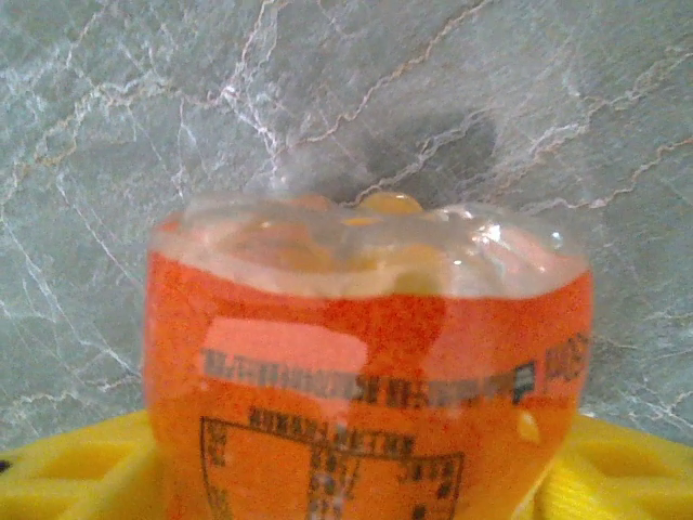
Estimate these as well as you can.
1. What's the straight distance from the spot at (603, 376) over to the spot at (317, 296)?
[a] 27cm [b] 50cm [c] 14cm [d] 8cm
d
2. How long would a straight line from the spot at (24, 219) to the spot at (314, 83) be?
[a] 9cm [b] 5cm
a
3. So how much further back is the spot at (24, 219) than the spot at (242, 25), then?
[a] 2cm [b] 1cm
a
